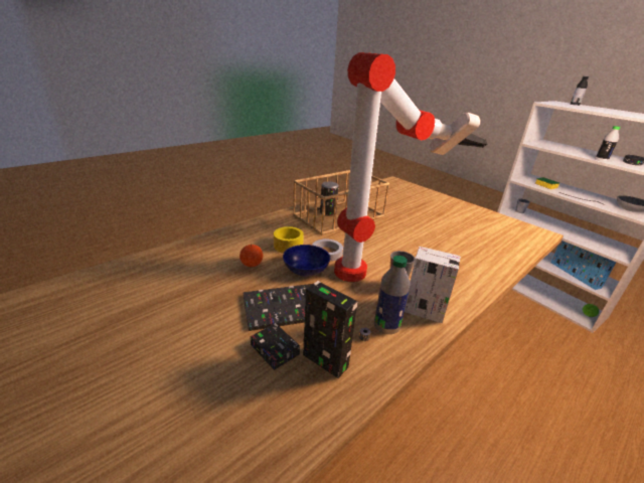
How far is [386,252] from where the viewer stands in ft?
3.805

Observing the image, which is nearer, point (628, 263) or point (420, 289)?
point (420, 289)

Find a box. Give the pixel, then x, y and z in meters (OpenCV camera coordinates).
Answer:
(328, 328), at (0.012, 0.166, 0.667)

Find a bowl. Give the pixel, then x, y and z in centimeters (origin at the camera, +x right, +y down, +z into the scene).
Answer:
(306, 260), at (-4.8, 5.7, 107.2)

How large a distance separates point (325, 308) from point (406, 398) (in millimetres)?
1168

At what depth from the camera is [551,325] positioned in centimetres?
208.7

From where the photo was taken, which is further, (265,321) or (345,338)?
(265,321)

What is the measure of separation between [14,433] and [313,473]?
0.494 meters

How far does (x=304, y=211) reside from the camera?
4.516 feet

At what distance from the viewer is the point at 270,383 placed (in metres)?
0.687

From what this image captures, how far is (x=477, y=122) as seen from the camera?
0.977m

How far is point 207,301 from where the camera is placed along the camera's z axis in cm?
89.0

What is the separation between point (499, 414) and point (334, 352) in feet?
4.186

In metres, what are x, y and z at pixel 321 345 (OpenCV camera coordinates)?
(-0.001, 0.208, 0.700)

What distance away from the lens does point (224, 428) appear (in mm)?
603

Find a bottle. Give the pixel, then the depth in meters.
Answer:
(392, 297), 0.772 meters

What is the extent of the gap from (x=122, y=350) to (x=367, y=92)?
762 millimetres

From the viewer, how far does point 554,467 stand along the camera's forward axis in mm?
1360

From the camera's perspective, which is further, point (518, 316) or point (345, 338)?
point (518, 316)

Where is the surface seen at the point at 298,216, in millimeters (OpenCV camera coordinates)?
(-90, -94, 1329)
